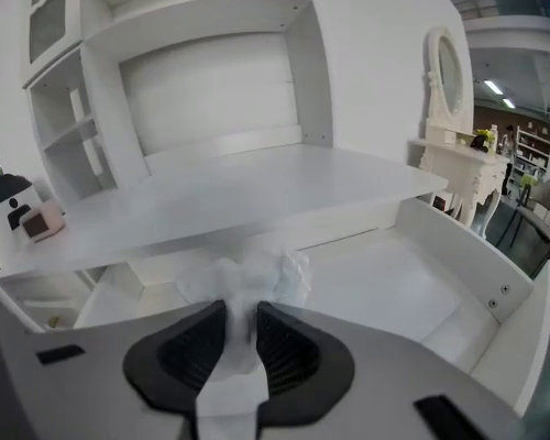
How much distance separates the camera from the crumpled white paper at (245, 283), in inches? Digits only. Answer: 4
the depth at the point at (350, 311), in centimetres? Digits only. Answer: 19
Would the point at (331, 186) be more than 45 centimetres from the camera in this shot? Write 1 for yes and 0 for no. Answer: 0
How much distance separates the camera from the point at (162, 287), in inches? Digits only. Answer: 9
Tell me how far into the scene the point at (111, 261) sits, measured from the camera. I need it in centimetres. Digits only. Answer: 12
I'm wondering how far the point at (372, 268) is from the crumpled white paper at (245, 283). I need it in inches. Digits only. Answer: 9
